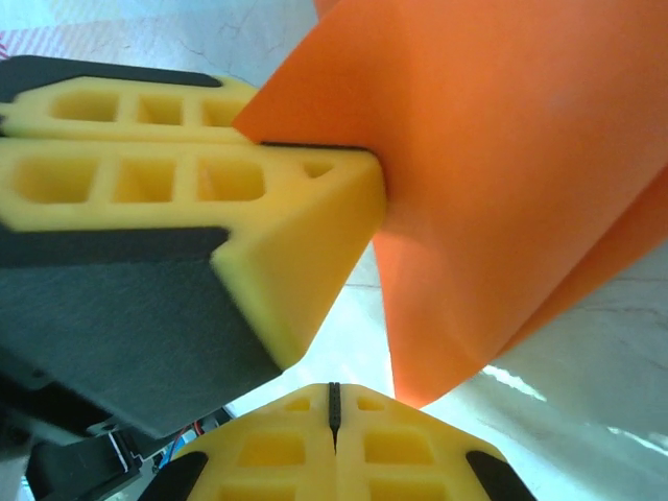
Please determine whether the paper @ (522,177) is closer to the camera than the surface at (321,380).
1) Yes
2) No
1
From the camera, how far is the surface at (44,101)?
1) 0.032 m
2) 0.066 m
2
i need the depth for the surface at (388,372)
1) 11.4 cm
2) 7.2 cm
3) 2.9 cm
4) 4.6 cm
1
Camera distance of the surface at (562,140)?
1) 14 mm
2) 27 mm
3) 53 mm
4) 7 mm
3
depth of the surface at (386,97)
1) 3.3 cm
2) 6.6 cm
2
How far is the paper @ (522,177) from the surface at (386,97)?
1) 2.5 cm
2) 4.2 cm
1
